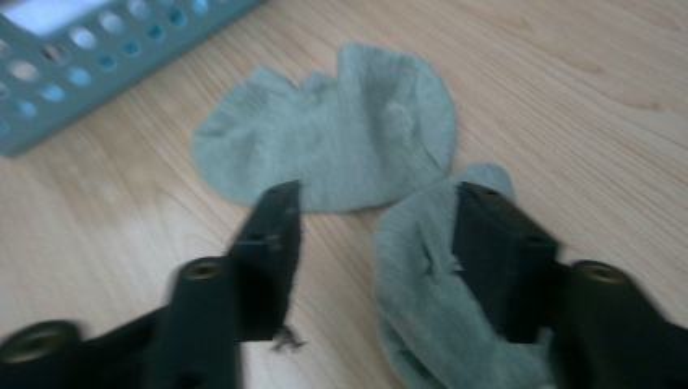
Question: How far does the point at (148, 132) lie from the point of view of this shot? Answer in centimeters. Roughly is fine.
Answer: Close to 19cm.

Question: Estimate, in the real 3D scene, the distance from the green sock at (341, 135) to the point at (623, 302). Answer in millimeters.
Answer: Estimated: 126mm.

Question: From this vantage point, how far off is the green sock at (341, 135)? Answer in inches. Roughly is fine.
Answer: 7in, roughly.

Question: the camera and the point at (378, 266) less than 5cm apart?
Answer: no

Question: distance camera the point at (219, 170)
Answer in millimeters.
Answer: Around 170mm.

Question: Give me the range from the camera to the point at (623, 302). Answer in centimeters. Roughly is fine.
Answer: I'd say 6cm.

